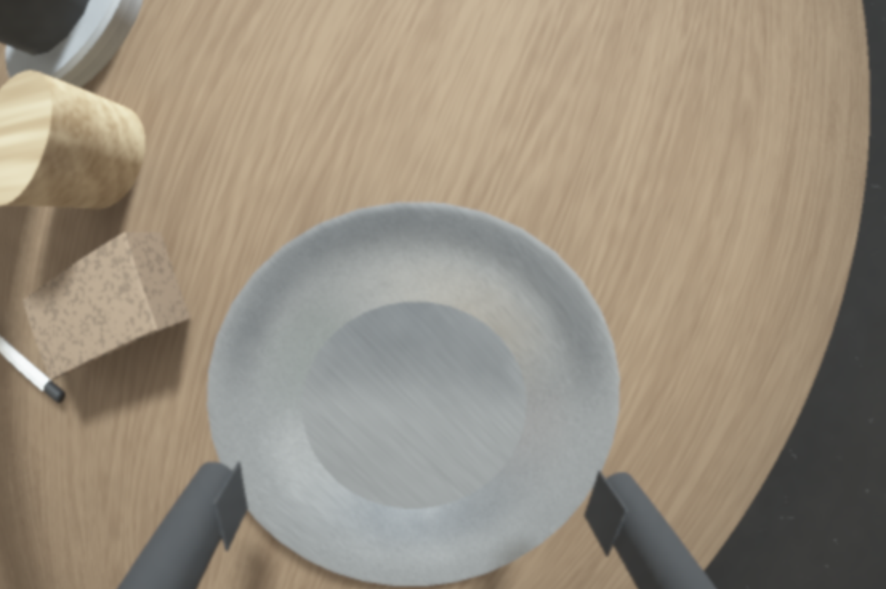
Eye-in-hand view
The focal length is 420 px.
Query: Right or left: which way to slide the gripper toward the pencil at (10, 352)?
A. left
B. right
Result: A
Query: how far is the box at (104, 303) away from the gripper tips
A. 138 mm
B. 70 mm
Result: A
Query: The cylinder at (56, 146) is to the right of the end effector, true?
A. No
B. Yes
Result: A
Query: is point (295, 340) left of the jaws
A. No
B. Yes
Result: B
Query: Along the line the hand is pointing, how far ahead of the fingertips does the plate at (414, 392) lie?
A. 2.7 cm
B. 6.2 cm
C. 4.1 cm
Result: B
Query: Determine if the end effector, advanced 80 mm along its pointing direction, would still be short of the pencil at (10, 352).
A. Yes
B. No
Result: B
